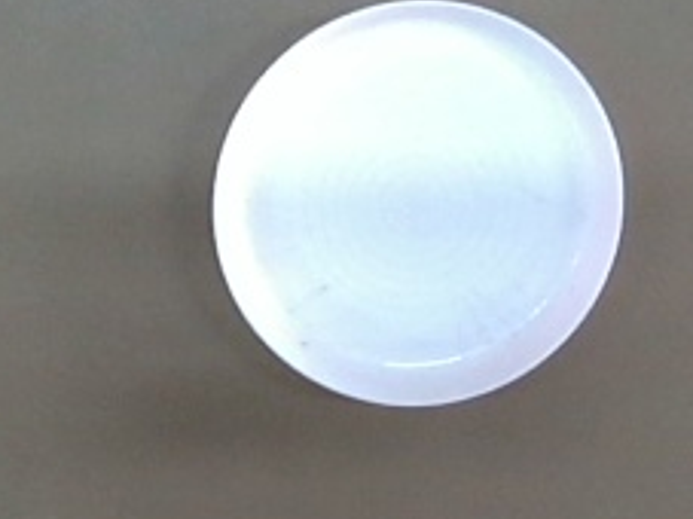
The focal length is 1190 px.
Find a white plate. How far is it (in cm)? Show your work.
Position in the image: (419, 190)
Edges: (272, 348), (563, 57)
Size in pixels = √((563 − 272)² + (348 − 57)²) = 412 px
True size ≈ 18.5 cm
Depth = focal length × true size / size in pixels = 1190 × 18.5 / 412 = 53.4 cm
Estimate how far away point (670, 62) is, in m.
0.534
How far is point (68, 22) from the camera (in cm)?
52.1
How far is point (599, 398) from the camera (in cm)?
57.6
